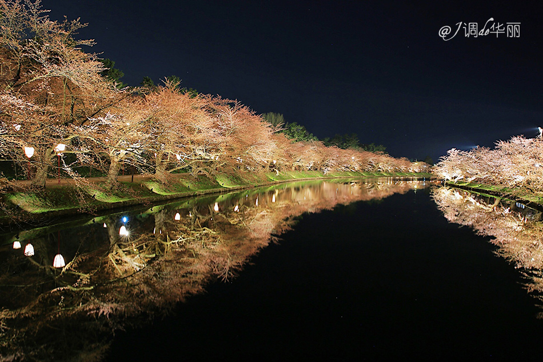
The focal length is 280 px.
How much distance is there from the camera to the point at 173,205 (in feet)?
55.0

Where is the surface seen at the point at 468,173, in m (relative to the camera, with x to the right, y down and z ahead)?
(28.71, -1.08, 41.25)

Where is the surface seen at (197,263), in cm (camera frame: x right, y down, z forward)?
(-179, 200, 686)

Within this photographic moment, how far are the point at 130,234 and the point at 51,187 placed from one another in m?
6.81

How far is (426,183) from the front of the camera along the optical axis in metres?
50.2

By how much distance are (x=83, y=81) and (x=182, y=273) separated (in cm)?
799

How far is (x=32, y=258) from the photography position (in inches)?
271

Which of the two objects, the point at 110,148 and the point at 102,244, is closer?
the point at 102,244

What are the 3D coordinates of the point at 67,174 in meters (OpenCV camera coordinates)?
(-13.60, -0.42, 18.83)

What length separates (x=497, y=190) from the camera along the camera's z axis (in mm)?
28734

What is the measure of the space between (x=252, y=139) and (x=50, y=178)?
17749 mm

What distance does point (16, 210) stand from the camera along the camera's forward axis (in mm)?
10672

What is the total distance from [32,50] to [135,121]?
6.19m

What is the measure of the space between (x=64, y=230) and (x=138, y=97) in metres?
15.9

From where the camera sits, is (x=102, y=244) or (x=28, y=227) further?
(x=28, y=227)

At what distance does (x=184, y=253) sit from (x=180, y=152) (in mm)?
15599

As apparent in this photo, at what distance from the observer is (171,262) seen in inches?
268

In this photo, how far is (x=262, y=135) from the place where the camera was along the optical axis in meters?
32.9

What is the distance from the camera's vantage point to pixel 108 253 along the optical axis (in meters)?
7.40

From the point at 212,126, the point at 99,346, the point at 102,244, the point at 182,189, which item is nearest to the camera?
the point at 99,346

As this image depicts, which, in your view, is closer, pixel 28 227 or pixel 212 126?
pixel 28 227

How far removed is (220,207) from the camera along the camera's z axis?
1596 centimetres

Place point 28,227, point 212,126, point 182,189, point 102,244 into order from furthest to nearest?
point 212,126
point 182,189
point 28,227
point 102,244
